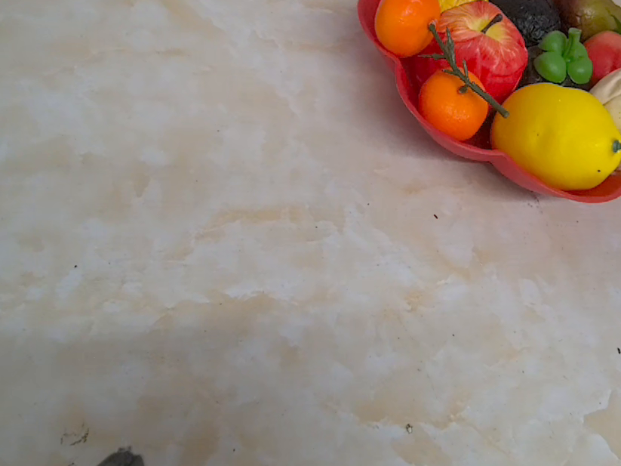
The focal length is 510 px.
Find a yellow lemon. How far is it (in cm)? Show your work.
Location: (557, 133)
Opposite edges: (507, 98), (614, 168)
Size in the image = √((614 - 507)² + (168 - 98)²) = 128 px
Actual size ≈ 7.2 cm
Depth = focal length × actual size / size in the image = 510 × 7.2 / 128 = 28.7 cm
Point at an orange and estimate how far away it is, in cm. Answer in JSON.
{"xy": [407, 10], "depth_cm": 30.0}
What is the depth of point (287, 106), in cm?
33.6
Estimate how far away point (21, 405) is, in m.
0.205
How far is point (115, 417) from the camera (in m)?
0.211
